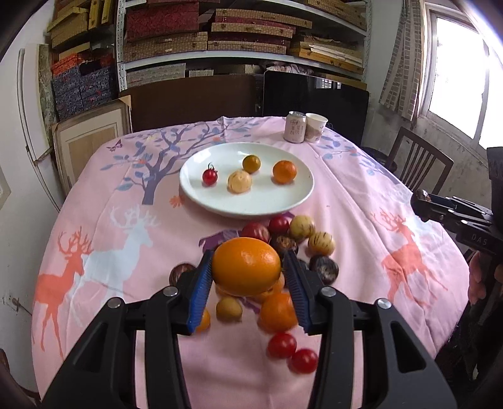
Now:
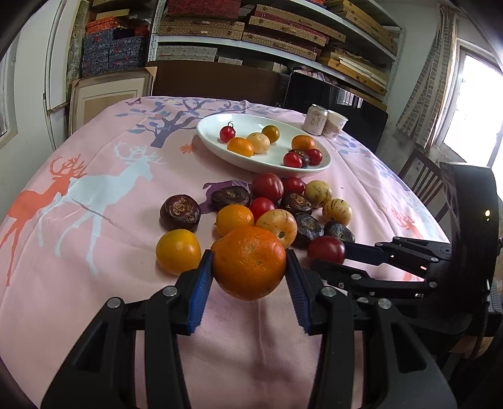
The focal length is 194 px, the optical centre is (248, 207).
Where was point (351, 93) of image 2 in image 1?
[328, 80]
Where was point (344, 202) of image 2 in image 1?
[326, 235]
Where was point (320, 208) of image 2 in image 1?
[305, 240]
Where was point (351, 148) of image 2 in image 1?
[335, 148]
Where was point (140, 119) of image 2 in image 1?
[126, 170]
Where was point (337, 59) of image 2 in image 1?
[308, 48]
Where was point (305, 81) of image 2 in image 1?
[279, 77]
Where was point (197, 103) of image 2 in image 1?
[176, 134]
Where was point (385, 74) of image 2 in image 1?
[359, 51]
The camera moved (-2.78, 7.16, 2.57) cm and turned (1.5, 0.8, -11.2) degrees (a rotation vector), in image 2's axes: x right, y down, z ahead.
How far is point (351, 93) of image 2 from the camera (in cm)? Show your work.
Match in image 1: (328, 80)
Lens distortion: too large to triangulate
Estimated depth ~ 109.7 cm
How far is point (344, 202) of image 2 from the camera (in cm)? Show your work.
Match in image 1: (326, 235)
Lens distortion: too large to triangulate
Estimated depth ~ 22.6 cm
